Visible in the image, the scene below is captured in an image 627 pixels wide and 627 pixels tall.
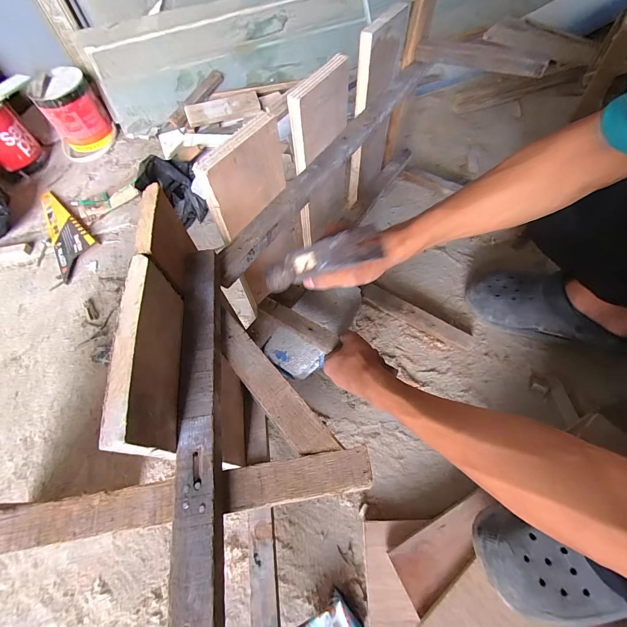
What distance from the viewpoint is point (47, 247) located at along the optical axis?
29.28 inches

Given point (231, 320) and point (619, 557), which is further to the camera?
point (231, 320)

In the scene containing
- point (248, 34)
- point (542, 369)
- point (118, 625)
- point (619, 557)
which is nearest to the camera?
point (619, 557)

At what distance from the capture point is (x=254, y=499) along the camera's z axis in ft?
0.78

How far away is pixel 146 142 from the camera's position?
3.086ft

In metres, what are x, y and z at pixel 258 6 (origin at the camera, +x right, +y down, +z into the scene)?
(-0.166, -0.924, 0.934)

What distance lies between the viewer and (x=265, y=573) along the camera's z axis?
36.4 centimetres

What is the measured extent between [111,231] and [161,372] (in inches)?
27.46

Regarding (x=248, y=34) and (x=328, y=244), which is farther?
(x=248, y=34)

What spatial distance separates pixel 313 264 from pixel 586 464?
26.2cm

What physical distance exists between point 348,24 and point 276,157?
1.04m

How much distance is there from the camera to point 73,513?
0.782ft

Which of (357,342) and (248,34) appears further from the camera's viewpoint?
(248,34)

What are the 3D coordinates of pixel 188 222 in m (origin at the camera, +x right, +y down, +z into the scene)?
(-0.300, -0.217, 0.741)

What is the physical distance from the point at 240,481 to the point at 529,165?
421mm

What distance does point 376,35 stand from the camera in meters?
0.42

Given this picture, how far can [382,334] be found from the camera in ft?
1.93

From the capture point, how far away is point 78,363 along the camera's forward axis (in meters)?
0.59

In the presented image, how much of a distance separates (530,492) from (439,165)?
814mm

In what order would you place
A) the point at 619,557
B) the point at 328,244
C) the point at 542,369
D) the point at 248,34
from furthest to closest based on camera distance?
the point at 248,34
the point at 542,369
the point at 328,244
the point at 619,557

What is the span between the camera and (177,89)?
93.7 cm

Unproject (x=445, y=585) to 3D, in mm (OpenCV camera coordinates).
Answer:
(163, 335, 381)

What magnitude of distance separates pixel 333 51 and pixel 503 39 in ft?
2.04
